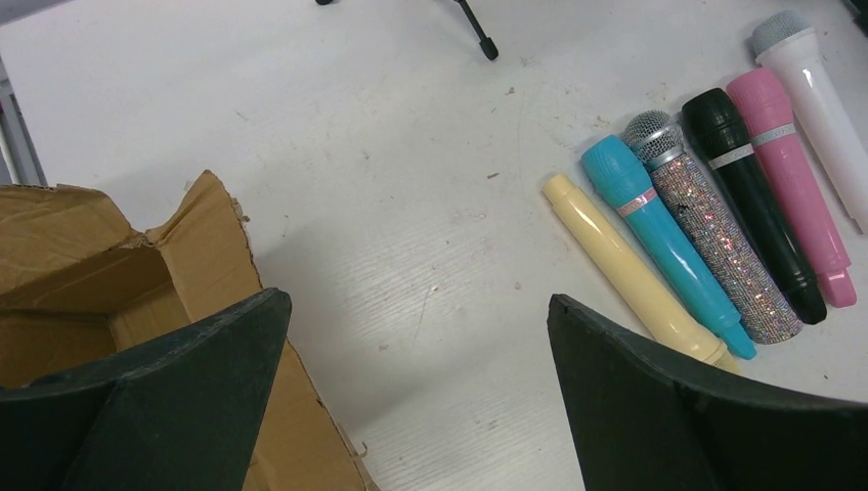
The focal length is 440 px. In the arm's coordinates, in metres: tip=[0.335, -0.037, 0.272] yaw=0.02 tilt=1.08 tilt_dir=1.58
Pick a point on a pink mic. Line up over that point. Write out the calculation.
Pink mic: at (757, 94)
Going straight down, the gripper lands at: (418, 323)
Gap right in the picture: about 0.316 m
Gap up in the picture: about 0.216 m
Picture right, in the arm's axes = (cos(yaw), sin(yaw)) = (cos(0.02), sin(0.02)) = (1.000, 0.020)
Picture up, in the arm's axes = (-sin(yaw), cos(yaw)) = (-0.020, 1.000)
Move = gap right * picture right + gap up * picture up = 0.316 * (1.000, 0.020) + 0.216 * (-0.020, 1.000) = (0.312, 0.222) m
New position = tip + move = (0.335, -0.037) + (0.312, 0.222) = (0.647, 0.185) m
Distance to move = sqrt(0.312^2 + 0.222^2) = 0.383 m
Lined up before moving (within 0.02 m)? 0.383 >= 0.02, so no
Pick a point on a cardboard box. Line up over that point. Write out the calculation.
Cardboard box: at (106, 285)
Going straight down, the gripper lands at: (418, 323)
Gap right in the picture: about -0.240 m
Gap up in the picture: about 0.023 m
Picture right, in the arm's axes = (cos(yaw), sin(yaw)) = (cos(0.02), sin(0.02)) = (1.000, 0.020)
Picture up, in the arm's axes = (-sin(yaw), cos(yaw)) = (-0.020, 1.000)
Move = gap right * picture right + gap up * picture up = -0.240 * (1.000, 0.020) + 0.023 * (-0.020, 1.000) = (-0.240, 0.018) m
New position = tip + move = (0.335, -0.037) + (-0.240, 0.018) = (0.095, -0.019) m
Distance to move = sqrt((-0.240)^2 + 0.018^2) = 0.241 m
Lined up before moving (within 0.02 m)? 0.241 >= 0.02, so no
